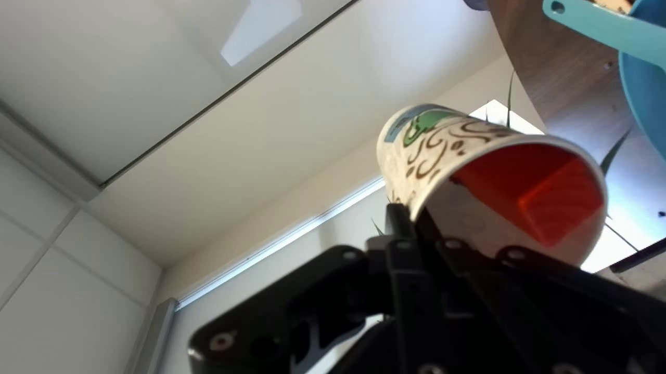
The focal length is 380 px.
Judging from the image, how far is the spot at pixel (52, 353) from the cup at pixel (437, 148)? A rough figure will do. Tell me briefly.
approx 1.9 meters

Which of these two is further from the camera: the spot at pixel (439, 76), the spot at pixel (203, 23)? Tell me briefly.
The spot at pixel (439, 76) is more distant.

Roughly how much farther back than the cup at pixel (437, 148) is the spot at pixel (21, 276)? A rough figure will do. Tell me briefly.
The spot at pixel (21, 276) is 1.4 meters farther back.

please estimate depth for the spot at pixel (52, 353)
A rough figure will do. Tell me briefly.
1.5 meters or so.

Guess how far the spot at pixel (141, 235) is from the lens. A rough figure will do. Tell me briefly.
Estimated at 2.3 meters.

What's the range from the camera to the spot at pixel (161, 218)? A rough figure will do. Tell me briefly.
It's roughly 2.3 meters from the lens.

